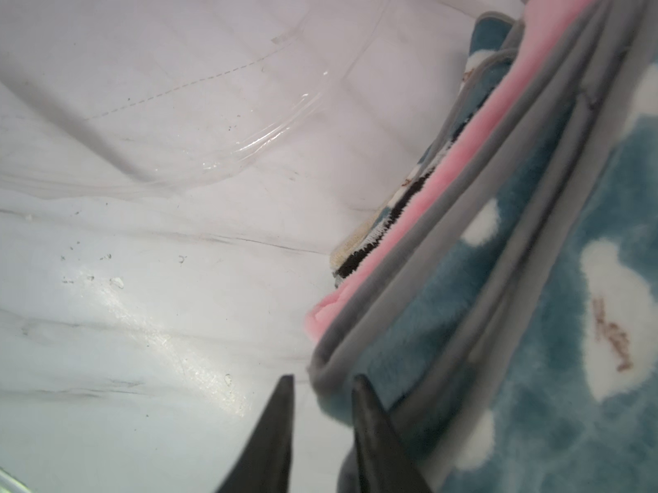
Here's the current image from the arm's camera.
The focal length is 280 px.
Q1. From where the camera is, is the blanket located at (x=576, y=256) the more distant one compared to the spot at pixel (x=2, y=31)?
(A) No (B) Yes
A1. A

